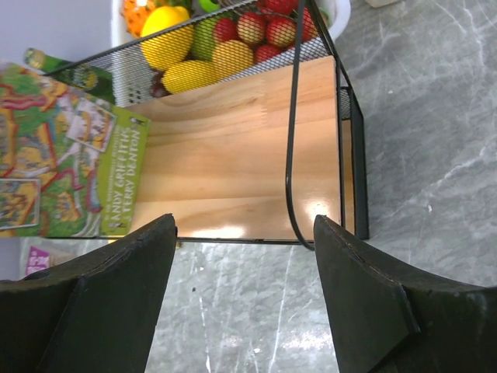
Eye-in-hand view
Say whether the white fruit basket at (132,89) is less than 10 in from the pincer tips. Write 1 for yes and 0 for no.
Answer: 0
What is the separation between the fingertips and the green cartoon book in inches?
Answer: 7.6
